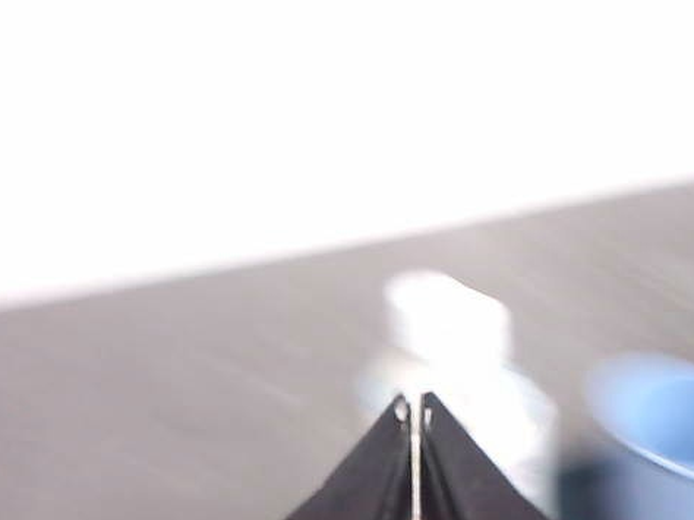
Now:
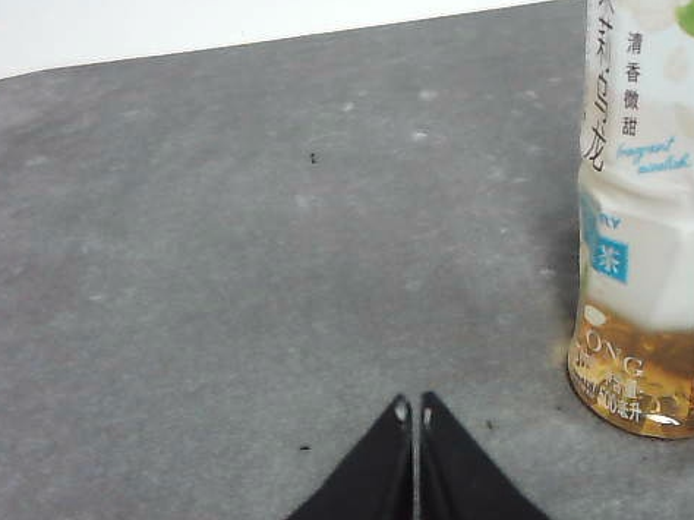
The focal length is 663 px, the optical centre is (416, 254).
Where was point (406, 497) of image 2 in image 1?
on the gripper
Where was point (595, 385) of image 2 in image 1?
out of view
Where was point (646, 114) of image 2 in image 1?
hidden
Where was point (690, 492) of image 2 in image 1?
out of view
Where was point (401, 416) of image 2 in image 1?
on the gripper
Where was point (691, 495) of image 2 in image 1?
out of view
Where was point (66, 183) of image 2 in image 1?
out of view
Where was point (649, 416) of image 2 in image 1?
out of view
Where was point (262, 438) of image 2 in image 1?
out of view
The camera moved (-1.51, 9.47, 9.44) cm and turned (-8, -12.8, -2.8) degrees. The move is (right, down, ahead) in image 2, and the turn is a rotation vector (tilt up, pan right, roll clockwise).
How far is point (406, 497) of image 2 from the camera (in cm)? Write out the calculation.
Match in image 1: it moves with the camera, so can't triangulate
Depth by eye ≈ 10.3 cm
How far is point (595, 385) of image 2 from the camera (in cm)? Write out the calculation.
Match in image 1: out of view, so can't triangulate
Depth by eye ≈ 25.8 cm
